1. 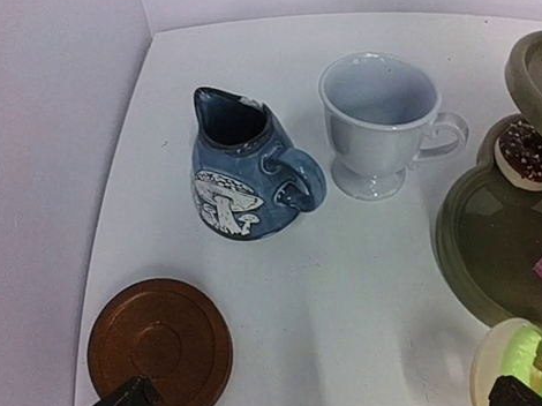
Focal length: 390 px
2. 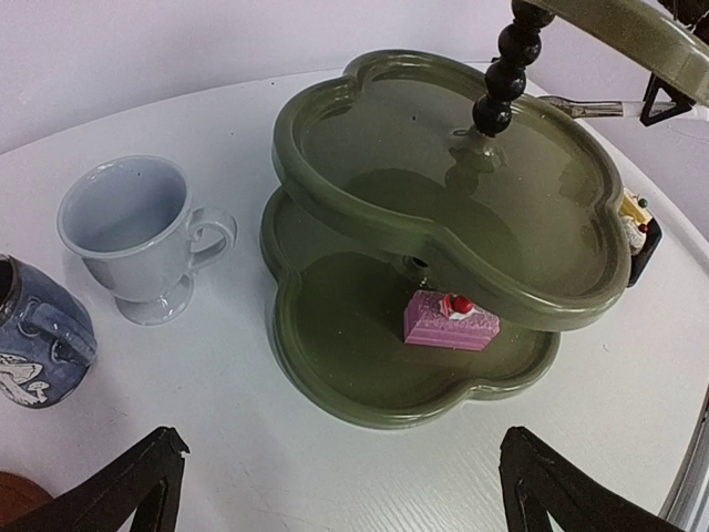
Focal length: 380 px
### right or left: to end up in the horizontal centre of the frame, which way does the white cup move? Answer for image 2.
Right

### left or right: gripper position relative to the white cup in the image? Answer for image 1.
Left

